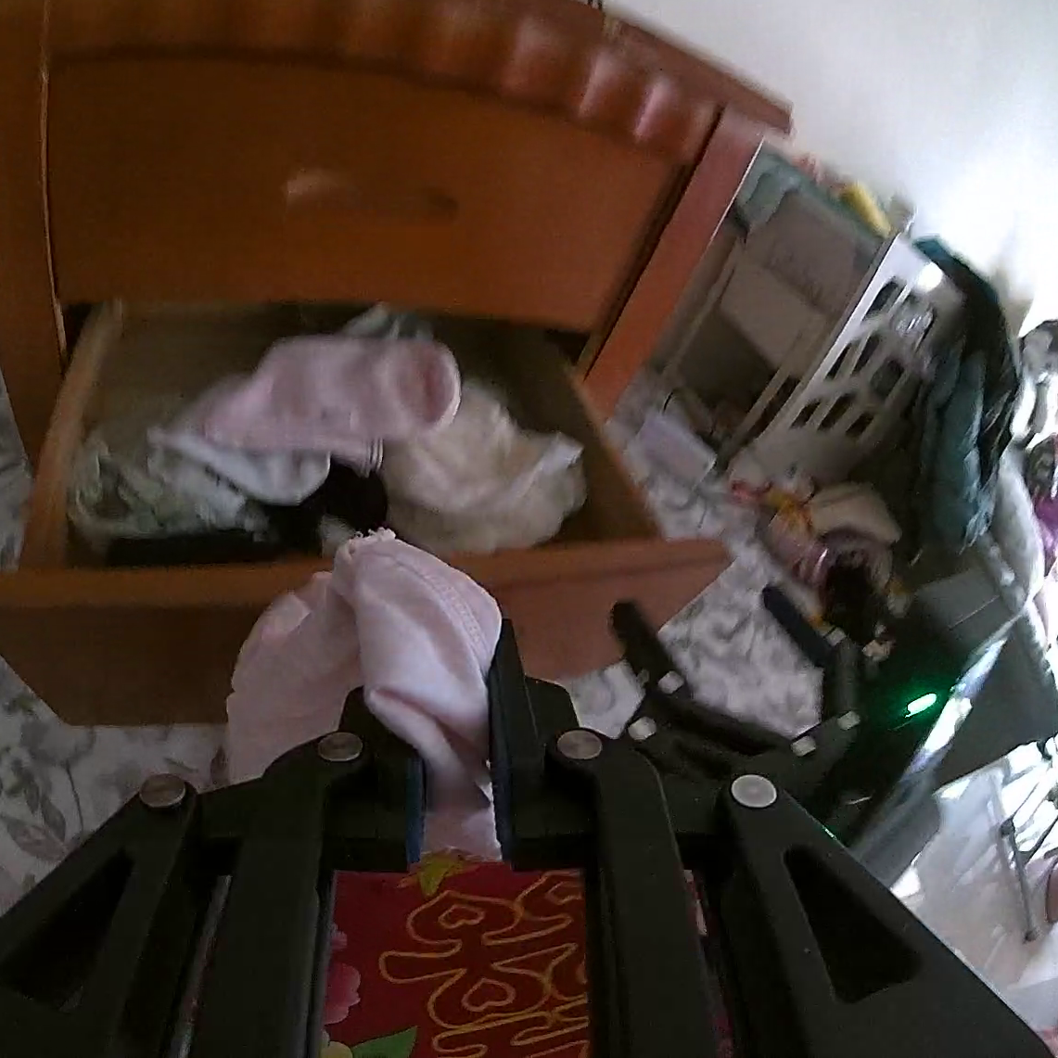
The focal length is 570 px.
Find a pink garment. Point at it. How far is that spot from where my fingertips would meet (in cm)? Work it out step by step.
Where the fingertips would meet: pixel (447, 638), depth ≈ 13.1 cm
Pink garment: pixel (339, 395), depth ≈ 32.0 cm
Ahead = object depth - fingertip depth = 32.0 - 13.1 = 18.9 cm
Right of the fingertips ≈ -6.2 cm
Down from the fingertips ≈ -8.9 cm
Distance = sqrt(ahead^2 + right^2 + down^2) = sqrt(18.9^2 + (-6.2)^2 + (-8.9)^2) = 21.8 cm
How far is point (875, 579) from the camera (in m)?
0.76
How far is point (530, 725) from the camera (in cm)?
8.4
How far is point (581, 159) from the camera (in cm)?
29.6
